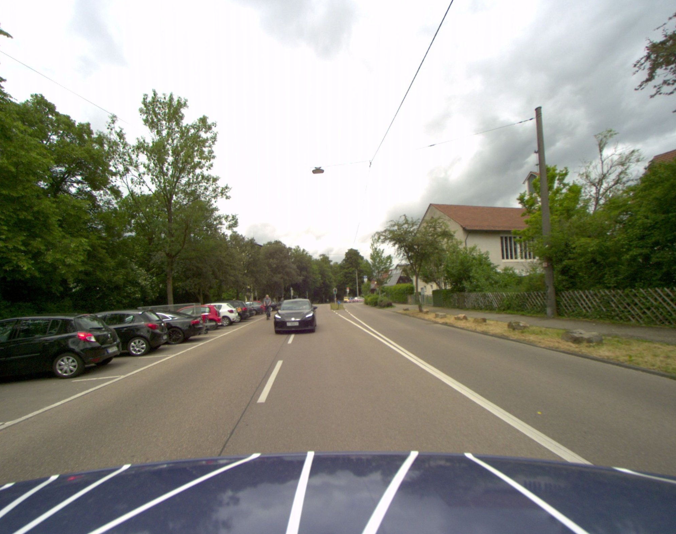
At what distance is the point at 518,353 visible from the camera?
27.5 ft

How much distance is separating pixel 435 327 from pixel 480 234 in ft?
110

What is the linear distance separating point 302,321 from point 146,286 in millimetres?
18776

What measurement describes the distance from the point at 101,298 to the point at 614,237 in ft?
96.6

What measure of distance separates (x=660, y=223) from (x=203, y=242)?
24.0m

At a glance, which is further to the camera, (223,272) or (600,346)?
(223,272)

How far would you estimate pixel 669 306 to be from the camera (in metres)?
9.80

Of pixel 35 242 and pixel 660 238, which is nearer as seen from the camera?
pixel 660 238

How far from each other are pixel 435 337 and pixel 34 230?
1862cm

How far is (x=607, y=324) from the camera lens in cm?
1143

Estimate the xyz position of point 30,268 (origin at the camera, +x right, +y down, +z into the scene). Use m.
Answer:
(-13.77, 0.07, 12.56)

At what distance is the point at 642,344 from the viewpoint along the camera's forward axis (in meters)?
8.22

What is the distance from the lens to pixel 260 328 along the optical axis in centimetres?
1715

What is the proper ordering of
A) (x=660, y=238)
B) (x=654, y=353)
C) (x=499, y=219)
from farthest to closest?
(x=499, y=219) → (x=660, y=238) → (x=654, y=353)

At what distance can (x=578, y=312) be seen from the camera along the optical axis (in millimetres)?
12800

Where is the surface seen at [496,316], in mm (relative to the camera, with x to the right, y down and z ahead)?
(8393, 2743, 17154)

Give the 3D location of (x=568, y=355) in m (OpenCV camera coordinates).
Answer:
(5.49, 2.17, 7.74)

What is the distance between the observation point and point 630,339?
881cm

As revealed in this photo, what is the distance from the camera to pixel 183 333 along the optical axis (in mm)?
11161

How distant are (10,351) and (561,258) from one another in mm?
17874

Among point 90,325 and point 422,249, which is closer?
point 90,325

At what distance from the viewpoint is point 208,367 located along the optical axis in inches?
288

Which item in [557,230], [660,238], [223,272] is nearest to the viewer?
[660,238]
